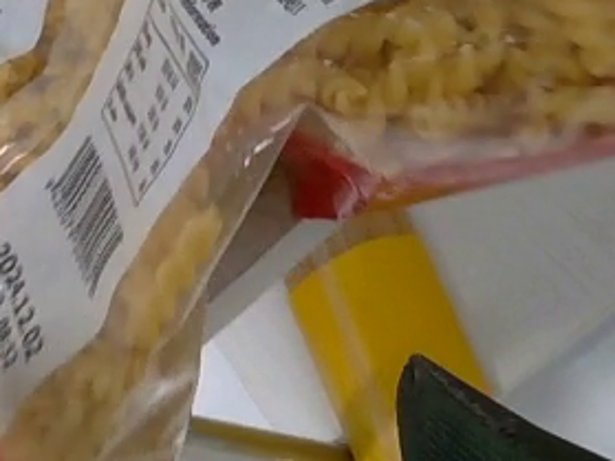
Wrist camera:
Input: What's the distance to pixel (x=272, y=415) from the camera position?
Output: 49.8 cm
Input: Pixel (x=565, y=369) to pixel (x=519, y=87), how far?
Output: 40.1 cm
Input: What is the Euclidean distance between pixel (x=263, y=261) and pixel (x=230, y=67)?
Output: 6.9 cm
